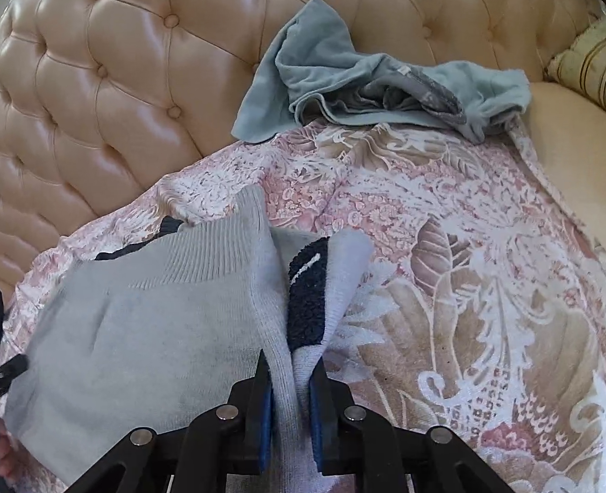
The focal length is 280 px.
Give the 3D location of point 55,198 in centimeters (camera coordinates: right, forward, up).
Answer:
(-47.1, 38.2, 11.4)

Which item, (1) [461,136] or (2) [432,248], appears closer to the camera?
(2) [432,248]

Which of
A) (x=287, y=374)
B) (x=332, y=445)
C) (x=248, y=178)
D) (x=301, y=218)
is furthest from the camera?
(x=248, y=178)

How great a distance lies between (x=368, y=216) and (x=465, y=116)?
0.471 feet

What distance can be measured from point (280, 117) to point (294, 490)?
1.103 ft

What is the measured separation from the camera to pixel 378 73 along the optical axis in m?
0.26

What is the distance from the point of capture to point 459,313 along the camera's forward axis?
121mm

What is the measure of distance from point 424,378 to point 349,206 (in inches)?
4.69

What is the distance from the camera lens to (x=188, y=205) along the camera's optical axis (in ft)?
0.84

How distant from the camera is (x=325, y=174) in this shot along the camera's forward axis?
0.719 ft

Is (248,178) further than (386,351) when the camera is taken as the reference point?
Yes

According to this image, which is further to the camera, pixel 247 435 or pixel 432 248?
pixel 432 248

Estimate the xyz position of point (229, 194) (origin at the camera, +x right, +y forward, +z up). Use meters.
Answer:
(-0.064, 0.241, 0.047)

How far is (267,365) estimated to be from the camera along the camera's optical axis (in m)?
0.10

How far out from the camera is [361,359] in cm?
12.0

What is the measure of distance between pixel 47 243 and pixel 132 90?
41.3cm

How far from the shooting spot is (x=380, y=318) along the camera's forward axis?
0.13 m

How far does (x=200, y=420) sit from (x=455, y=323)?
0.12 m

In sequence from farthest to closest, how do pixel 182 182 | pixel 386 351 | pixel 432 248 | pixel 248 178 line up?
1. pixel 182 182
2. pixel 248 178
3. pixel 432 248
4. pixel 386 351

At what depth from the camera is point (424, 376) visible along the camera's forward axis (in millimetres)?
106

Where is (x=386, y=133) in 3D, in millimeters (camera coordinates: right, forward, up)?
(76, 235, 105)

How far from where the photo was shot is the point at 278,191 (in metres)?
0.22

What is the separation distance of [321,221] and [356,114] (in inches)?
5.96
